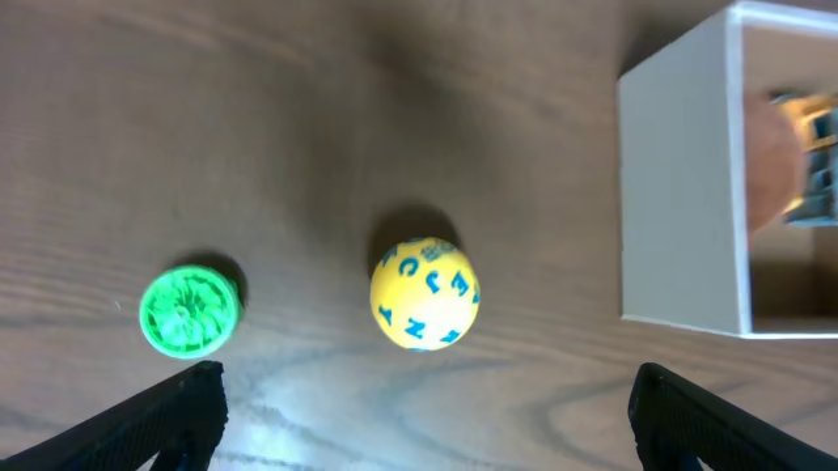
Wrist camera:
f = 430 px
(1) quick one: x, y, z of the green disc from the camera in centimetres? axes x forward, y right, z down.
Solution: [24.1, -13.2, 4.0]
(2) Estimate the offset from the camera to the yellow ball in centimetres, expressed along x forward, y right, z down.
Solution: [22.9, 0.2, 2.7]
